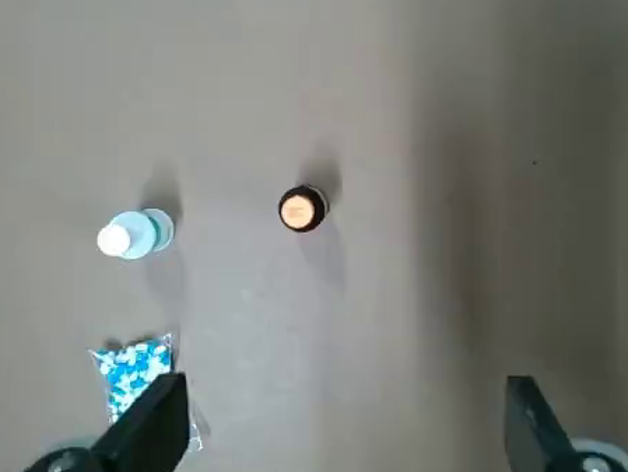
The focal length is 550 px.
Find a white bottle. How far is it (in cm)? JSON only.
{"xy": [134, 234], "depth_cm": 50.8}
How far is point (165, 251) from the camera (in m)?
0.595
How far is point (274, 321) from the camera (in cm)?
60.2
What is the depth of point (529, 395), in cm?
12.5
